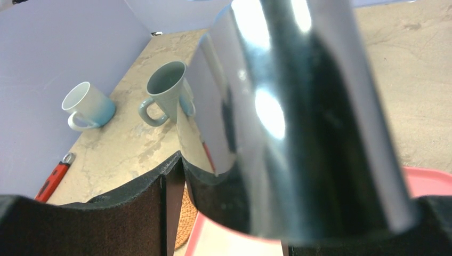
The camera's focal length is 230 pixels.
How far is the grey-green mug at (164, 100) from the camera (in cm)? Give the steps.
Real span ≈ 10.1 cm
Opposite edges: (158, 69), (168, 118)
Span in pixels = √((168 − 158)² + (118 − 69)²) = 50 px
Distance = focal length × real span / span in pixels = 230 × 10.1 / 50 = 46.5 cm
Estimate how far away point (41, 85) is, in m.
0.577
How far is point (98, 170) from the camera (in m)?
0.507
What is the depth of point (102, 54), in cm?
69.1
